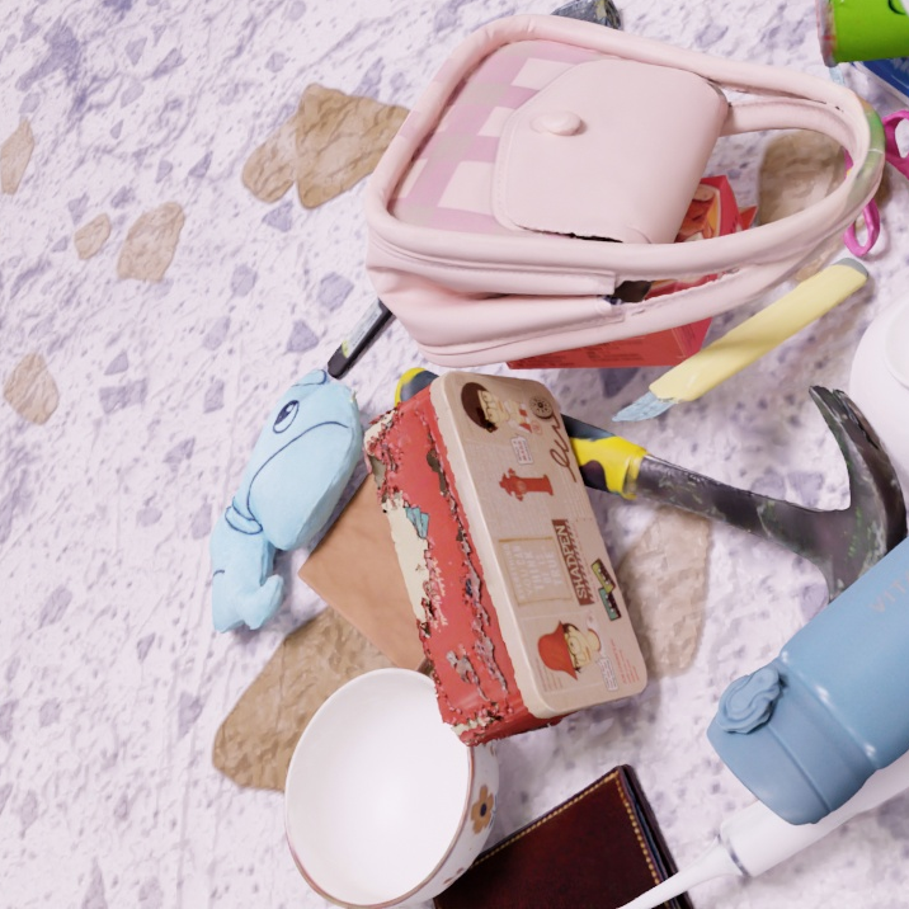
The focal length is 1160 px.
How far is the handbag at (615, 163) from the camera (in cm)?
56.1
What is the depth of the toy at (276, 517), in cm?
70.2
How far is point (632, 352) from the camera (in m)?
0.60
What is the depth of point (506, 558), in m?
0.53
